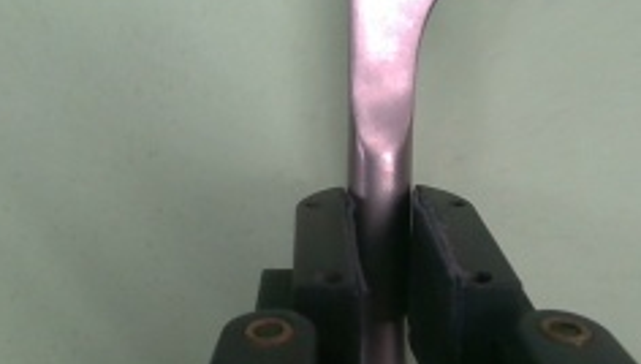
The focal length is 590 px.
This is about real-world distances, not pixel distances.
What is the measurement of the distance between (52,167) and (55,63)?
0.02m

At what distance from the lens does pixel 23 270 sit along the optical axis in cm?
13.3

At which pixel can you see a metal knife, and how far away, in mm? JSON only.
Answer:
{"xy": [389, 52], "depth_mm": 96}

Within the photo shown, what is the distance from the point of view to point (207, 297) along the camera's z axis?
0.13 m

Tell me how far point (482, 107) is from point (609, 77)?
26mm

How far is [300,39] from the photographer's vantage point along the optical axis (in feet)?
0.42

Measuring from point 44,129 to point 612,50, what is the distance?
122mm

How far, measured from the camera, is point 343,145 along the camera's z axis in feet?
0.41

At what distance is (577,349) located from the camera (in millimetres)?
65

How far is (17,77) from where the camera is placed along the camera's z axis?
0.440ft

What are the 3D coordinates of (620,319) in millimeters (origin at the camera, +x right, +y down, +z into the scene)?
(60, 28, 117)

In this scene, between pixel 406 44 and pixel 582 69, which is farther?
pixel 582 69

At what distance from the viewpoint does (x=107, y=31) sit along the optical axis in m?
0.13

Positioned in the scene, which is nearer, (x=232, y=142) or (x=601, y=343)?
(x=601, y=343)

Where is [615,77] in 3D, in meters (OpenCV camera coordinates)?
(0.059, -0.021, 0.119)

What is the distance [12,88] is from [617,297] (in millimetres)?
138

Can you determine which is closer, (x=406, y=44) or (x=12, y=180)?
(x=406, y=44)

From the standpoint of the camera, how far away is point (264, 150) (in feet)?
0.42
